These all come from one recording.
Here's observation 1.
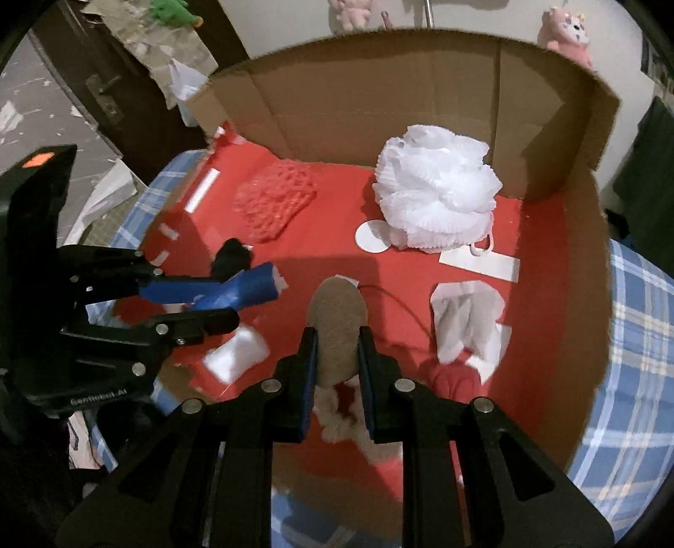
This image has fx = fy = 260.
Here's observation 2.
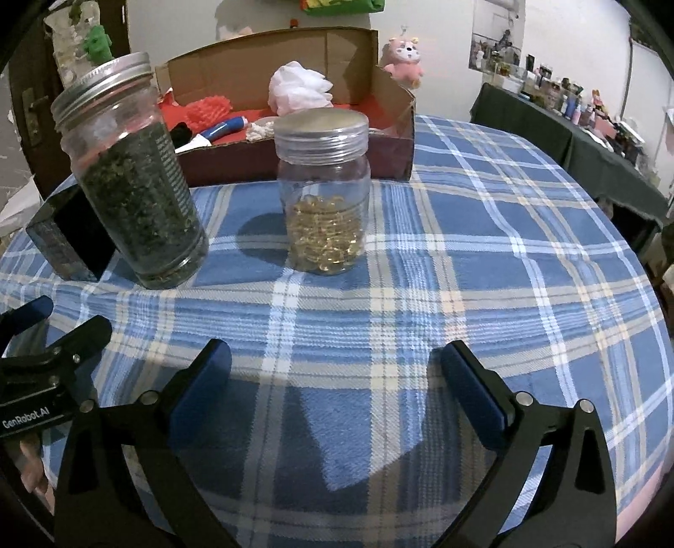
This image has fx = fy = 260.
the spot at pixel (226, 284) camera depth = 13.4 cm
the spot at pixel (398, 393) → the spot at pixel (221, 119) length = 40.2 cm
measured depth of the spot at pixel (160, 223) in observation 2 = 11.0 cm
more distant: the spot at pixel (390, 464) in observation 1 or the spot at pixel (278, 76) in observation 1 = the spot at pixel (278, 76) in observation 1
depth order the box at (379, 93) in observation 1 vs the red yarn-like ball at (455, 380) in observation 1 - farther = the box
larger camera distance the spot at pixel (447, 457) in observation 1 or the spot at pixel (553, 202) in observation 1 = the spot at pixel (553, 202) in observation 1
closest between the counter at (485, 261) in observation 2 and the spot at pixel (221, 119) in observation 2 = the counter at (485, 261) in observation 2
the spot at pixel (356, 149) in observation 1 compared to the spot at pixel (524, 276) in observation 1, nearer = the spot at pixel (524, 276) in observation 1
